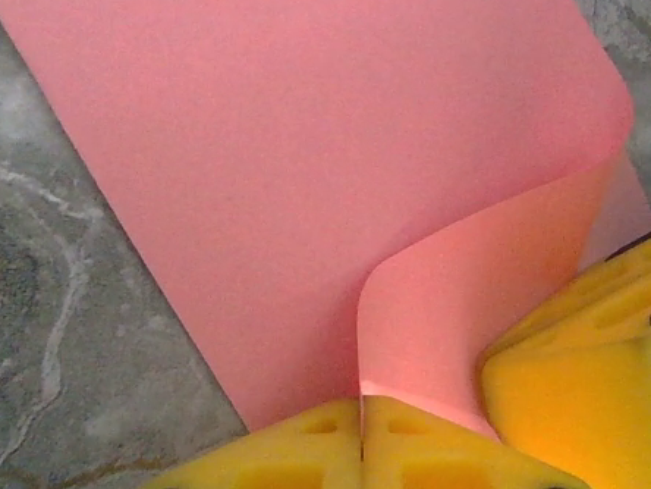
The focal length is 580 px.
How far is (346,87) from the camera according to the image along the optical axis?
0.096m

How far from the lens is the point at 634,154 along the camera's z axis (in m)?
0.126

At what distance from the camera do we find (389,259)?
0.325 feet

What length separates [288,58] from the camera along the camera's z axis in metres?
0.092

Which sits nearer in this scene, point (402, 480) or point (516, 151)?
point (402, 480)

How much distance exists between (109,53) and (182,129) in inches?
0.57

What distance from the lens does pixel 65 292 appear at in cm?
7.9

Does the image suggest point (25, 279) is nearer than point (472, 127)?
Yes

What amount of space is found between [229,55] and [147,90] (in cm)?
1.4

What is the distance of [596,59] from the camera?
12.1 centimetres

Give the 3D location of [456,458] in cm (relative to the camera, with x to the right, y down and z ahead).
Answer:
(1.6, 2.6, 7.1)

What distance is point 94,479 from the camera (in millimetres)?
81

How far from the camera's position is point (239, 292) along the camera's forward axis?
0.089 m

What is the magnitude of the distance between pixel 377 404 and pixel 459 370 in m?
0.024

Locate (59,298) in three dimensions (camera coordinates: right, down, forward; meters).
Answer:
(-0.036, 0.007, 0.079)

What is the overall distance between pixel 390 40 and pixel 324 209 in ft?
0.108

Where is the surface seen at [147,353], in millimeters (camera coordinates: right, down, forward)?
(-25, 15, 84)

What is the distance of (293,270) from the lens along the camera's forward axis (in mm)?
93

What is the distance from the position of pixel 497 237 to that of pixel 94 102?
0.073 metres

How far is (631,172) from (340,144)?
72 mm

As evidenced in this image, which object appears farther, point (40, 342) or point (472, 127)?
point (472, 127)
